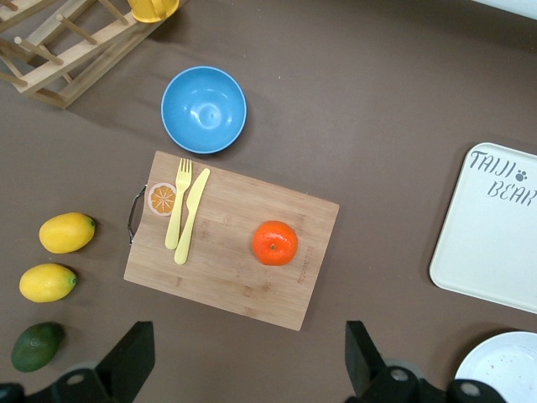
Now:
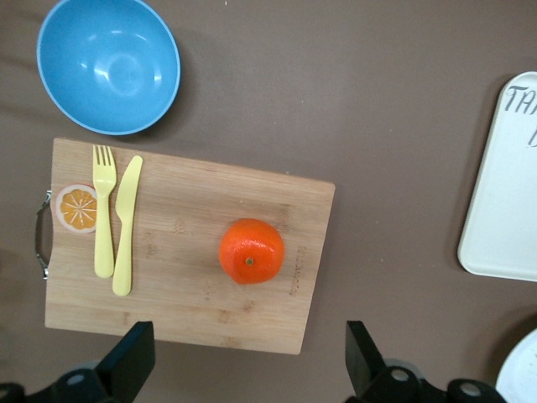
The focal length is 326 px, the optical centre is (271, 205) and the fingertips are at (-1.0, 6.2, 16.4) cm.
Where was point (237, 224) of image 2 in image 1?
[267, 222]
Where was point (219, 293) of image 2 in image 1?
[247, 273]
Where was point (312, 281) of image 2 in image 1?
[315, 274]
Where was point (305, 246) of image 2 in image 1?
[313, 247]
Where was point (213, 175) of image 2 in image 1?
[255, 188]
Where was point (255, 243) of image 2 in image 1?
[278, 235]
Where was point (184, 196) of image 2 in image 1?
[233, 199]
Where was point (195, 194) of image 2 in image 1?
[241, 199]
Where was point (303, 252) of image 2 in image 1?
[311, 251]
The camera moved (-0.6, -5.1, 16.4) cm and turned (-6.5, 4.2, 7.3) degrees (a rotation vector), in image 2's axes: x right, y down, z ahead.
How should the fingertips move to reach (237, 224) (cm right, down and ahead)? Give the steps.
Same point in image 1: (267, 222)
Lens distortion: small
Corrected for the turn = (267, 222) rotated by (6.5, -4.2, -7.3) degrees = (243, 187)
Shift in y = 187 - 224 = -37 px
Pixels from centre = 187 - 205 = -18 px
Depth = (focal length * move down - pixels from centre * move ahead) / shift = (326 * (-5.1) - (-18) * 16.4) / (-37) = (-1662.6 - (-295.2)) / (-37) = -1367.4 / (-37) = 37.0 cm
Right of the camera = (x - centre x) * depth / focal length = (237 - 271) * 37.0 / 326 = -3.9 cm
Down from the camera = (y - centre y) * depth / focal length = (224 - 205) * 37.0 / 326 = 2.2 cm
From the fingertips = (right, down, depth) - fingertips = (-3.9, 2.2, 37.0) - (-1.0, 6.2, 16.4) = (-2.9, -4.0, 20.6) cm
Would the fingertips close on that exact spot? no
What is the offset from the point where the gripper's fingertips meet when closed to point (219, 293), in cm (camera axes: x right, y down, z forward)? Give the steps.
Same point in image 1: (247, 273)
Lens distortion: small
Corrected for the turn = (247, 273) rotated by (6.5, -4.2, -7.3) degrees = (230, 240)
Shift in y = 240 - 293 = -53 px
Pixels from centre = 240 - 205 = 35 px
Depth = (focal length * move down - pixels from centre * move ahead) / shift = (326 * (-5.1) - 35 * 16.4) / (-53) = (-1662.6 - 574) / (-53) = -2236.6 / (-53) = 42.2 cm
Right of the camera = (x - centre x) * depth / focal length = (219 - 271) * 42.2 / 326 = -6.7 cm
Down from the camera = (y - centre y) * depth / focal length = (293 - 205) * 42.2 / 326 = 11.4 cm
From the fingertips = (right, down, depth) - fingertips = (-6.7, 11.4, 42.2) - (-1.0, 6.2, 16.4) = (-5.7, 5.2, 25.8) cm
Would the fingertips close on that exact spot? no
